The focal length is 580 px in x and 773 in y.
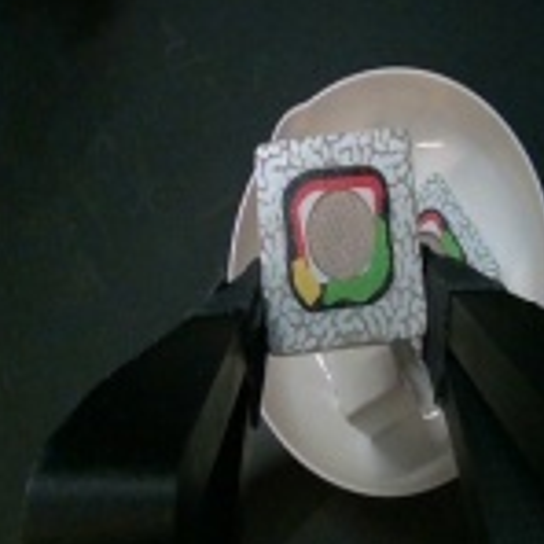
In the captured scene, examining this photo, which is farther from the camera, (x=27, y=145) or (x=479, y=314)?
(x=27, y=145)

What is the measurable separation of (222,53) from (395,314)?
0.725 feet

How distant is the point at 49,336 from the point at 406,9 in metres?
0.23

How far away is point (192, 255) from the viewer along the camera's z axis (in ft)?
0.97

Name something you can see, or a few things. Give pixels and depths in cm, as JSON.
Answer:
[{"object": "pan", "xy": [476, 163], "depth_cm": 25.4}]

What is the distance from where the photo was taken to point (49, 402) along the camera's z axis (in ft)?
1.00

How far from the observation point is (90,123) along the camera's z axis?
33.6 cm

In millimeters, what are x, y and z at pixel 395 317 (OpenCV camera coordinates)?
(27, 8, 128)

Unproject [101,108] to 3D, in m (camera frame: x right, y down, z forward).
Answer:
(-0.098, -0.071, 0.336)

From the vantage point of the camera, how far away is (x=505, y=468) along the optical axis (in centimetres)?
11.0

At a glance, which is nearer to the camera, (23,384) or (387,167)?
(387,167)

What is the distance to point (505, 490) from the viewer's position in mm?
108

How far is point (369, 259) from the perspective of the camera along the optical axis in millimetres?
127

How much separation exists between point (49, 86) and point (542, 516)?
0.33m

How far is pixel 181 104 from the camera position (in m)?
0.32

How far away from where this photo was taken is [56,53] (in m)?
0.36

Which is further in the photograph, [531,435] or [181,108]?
[181,108]

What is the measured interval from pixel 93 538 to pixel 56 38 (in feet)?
1.09
